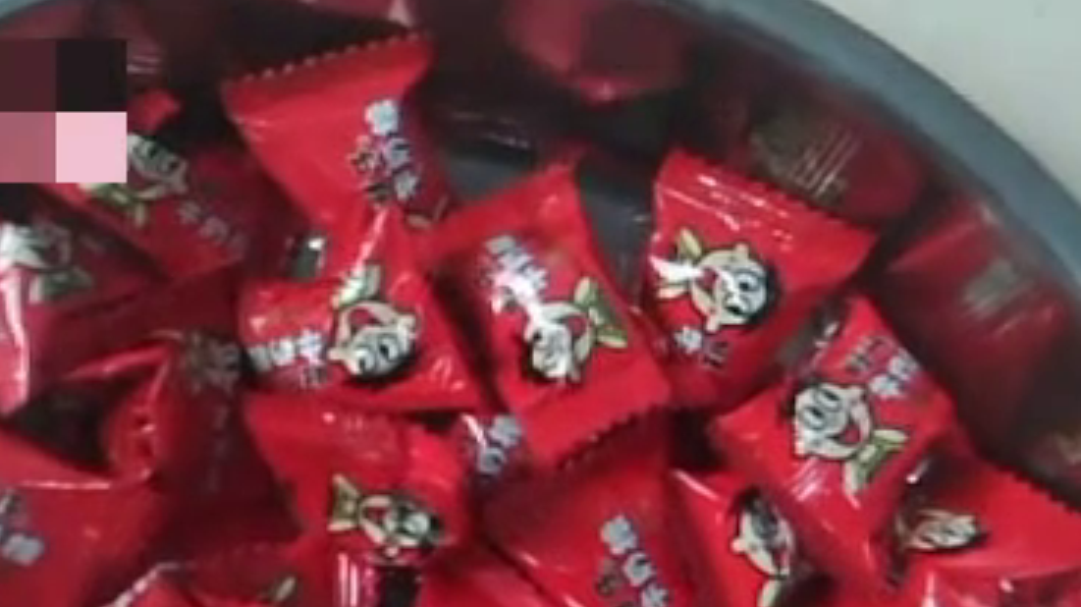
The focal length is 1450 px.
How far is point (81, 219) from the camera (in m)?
0.196
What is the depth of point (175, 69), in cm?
20.1
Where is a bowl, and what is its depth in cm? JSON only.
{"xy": [614, 36], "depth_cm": 19.7}
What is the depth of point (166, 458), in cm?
19.0
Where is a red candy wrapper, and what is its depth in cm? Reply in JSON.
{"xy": [743, 257], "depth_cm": 19.6}
